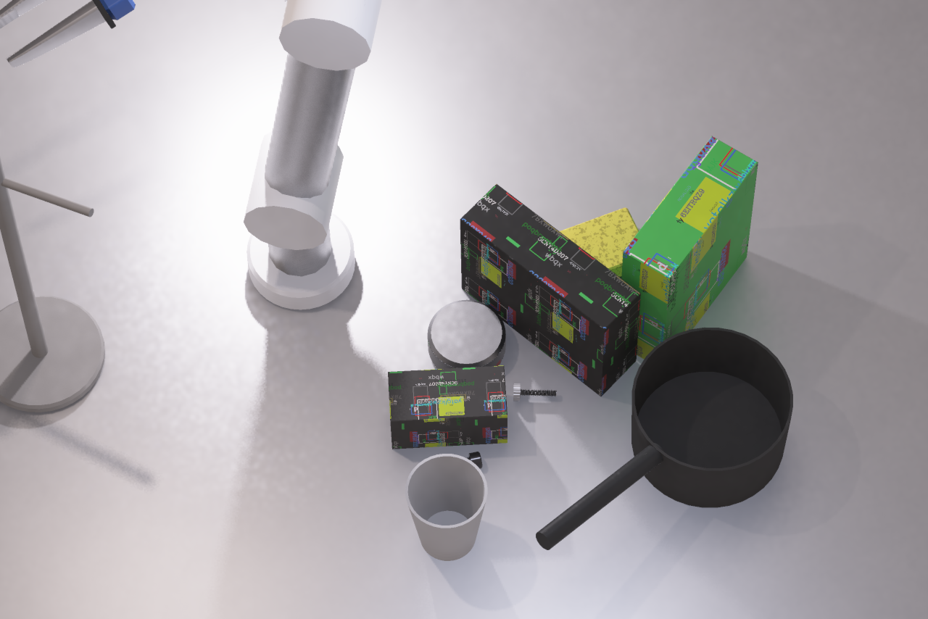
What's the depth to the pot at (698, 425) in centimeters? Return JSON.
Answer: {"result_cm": 375}
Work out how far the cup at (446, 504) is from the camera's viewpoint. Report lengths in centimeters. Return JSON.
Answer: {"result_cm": 369}
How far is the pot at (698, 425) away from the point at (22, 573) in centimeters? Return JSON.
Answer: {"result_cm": 74}
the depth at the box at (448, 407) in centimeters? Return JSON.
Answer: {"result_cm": 369}
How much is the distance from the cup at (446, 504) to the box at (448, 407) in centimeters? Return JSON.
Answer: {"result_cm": 10}
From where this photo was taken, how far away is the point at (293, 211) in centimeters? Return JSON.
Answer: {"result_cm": 365}
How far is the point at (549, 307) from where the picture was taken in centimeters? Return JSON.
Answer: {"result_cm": 370}
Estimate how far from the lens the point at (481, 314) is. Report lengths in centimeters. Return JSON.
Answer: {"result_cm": 378}
